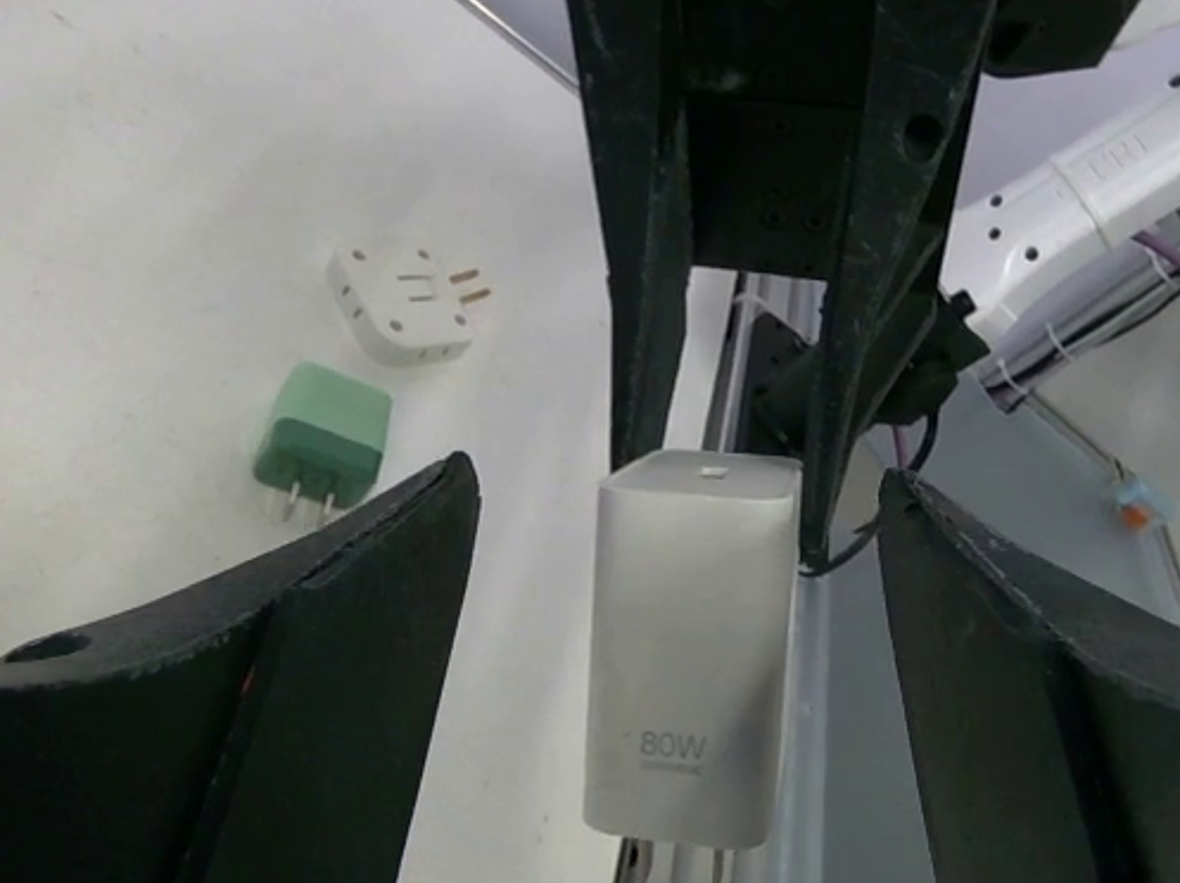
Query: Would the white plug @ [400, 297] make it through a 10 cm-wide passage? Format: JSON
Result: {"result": true}
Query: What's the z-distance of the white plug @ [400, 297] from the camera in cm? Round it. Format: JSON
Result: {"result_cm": 43}
